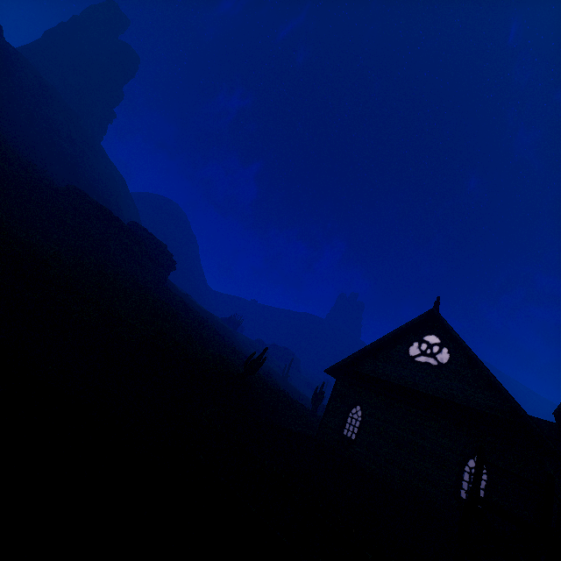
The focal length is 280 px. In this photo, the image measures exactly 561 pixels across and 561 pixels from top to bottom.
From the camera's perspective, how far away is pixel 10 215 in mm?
21188

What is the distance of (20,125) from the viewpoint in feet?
129

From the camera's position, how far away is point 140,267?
35.8 m

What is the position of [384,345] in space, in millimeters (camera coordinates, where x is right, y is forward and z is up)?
(6457, 17438, -4060)

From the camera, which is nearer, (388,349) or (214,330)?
(388,349)

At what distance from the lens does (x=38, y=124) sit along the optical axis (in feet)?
141

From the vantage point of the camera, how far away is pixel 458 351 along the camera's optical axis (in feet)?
48.6

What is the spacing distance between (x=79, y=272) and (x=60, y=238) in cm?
812

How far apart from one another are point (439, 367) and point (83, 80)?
80819 mm

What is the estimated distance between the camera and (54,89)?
4925 centimetres

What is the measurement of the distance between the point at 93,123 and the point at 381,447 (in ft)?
254

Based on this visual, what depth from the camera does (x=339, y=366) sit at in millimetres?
18172

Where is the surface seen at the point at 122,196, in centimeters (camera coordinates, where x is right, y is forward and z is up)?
(-3418, 6059, 1808)

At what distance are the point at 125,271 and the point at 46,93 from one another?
42.8 metres

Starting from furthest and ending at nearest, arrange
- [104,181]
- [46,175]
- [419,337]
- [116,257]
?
[104,181], [46,175], [116,257], [419,337]

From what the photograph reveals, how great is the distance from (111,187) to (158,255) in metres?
26.7

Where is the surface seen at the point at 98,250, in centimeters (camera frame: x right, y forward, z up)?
(-1789, 2759, 297)

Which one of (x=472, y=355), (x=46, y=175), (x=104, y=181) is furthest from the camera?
(x=104, y=181)

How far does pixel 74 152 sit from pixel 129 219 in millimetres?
17851

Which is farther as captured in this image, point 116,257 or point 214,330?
point 214,330

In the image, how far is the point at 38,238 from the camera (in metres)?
21.8

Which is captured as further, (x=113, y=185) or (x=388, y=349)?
(x=113, y=185)

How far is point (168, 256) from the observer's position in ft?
143
